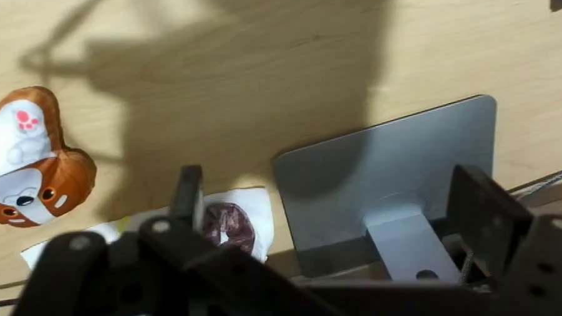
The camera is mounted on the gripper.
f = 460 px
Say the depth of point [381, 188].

around 53.7cm

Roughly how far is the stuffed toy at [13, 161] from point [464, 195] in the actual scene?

around 34.3cm

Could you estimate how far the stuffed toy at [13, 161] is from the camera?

around 35.8cm

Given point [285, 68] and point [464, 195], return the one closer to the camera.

point [464, 195]

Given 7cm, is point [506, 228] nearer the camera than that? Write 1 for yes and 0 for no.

0

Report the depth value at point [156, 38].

around 38.5cm

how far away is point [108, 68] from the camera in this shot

around 39.2cm

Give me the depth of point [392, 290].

around 10.0cm

